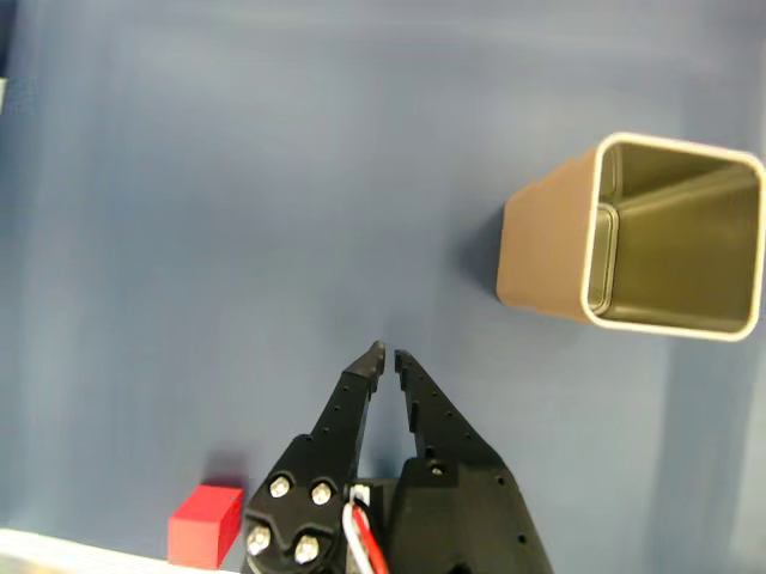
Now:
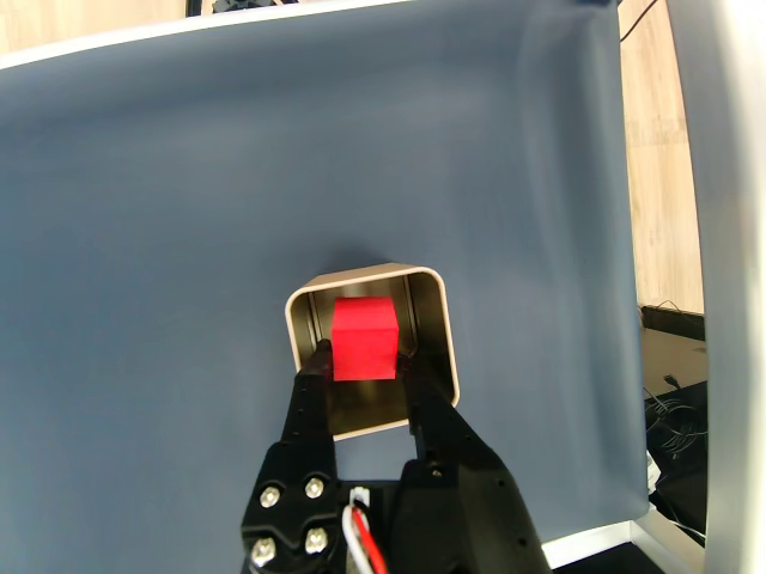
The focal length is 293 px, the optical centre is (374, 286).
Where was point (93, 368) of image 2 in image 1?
[287, 238]
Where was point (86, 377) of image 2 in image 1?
[278, 244]
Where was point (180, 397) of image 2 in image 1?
[359, 293]
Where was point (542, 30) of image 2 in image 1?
out of view
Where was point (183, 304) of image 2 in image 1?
[389, 199]
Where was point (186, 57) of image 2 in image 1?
out of view
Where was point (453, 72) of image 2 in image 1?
out of view
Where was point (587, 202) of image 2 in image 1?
out of view
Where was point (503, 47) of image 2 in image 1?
out of view
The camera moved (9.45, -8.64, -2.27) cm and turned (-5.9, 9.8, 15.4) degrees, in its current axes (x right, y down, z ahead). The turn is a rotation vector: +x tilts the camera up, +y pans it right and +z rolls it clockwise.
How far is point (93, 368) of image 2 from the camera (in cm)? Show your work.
In image 1: (287, 238)
Lens distortion: small
Corrected for the turn = (287, 238) rotated by (5.9, -9.8, -15.4) degrees = (212, 236)
Shift in y = 236 - 368 = -132 px
Pixels from centre = 236 - 286 = -50 px
Depth = (focal length * move down - pixels from centre * move ahead) / shift = (293 * (-8.64) - (-50) * (-2.27)) / (-132) = (-2531.52 - 113.5) / (-132) = -2645.02 / (-132) = 20.0 cm
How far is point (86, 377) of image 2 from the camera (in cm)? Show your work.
In image 1: (278, 244)
Lens distortion: small
Corrected for the turn = (278, 244) rotated by (5.9, -9.8, -15.4) degrees = (204, 245)
Shift in y = 245 - 377 = -132 px
Pixels from centre = 245 - 286 = -41 px
Depth = (focal length * move down - pixels from centre * move ahead) / shift = (293 * (-8.64) - (-41) * (-2.27)) / (-132) = (-2531.52 - 93.07) / (-132) = -2624.59 / (-132) = 19.9 cm
